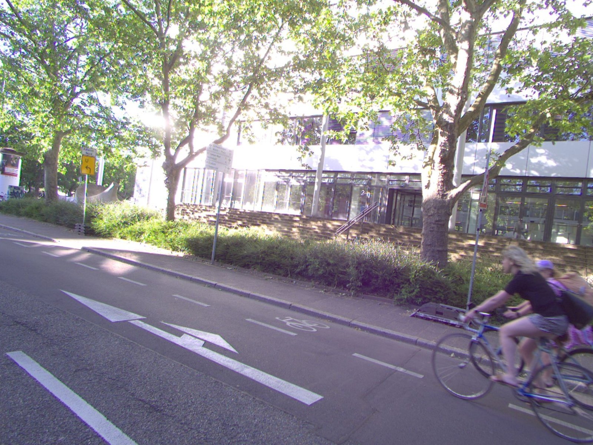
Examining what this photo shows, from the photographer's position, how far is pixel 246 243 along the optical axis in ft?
38.9

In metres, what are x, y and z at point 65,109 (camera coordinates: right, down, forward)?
(-12.34, -5.82, 20.73)

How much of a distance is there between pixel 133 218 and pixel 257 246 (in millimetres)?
7342

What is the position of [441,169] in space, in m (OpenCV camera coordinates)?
(3.43, -1.20, 8.42)

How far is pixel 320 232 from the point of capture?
18.0 metres

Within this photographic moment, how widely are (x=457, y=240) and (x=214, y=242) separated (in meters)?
9.93

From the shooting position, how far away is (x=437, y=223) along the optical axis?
836cm

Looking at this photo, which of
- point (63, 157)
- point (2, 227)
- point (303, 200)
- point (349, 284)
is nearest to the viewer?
point (349, 284)

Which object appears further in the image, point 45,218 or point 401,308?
point 45,218

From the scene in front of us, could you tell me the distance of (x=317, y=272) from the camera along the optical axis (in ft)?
30.7

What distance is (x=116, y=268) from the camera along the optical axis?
9.64m

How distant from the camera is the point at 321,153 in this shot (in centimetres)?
2050

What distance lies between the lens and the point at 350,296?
8.77m

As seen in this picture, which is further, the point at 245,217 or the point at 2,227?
the point at 245,217

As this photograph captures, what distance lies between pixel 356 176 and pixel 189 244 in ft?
47.9

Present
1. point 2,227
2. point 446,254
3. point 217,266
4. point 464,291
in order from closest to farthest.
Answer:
point 464,291
point 446,254
point 217,266
point 2,227

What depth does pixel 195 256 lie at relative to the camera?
12509 mm

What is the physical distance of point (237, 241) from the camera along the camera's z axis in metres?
11.8

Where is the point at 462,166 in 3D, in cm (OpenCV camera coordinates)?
(751, -241, 1606)

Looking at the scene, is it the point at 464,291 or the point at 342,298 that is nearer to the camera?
the point at 464,291

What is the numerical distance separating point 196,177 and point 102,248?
75.1 feet

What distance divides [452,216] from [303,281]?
13.5ft

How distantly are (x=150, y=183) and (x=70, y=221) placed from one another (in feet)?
41.9
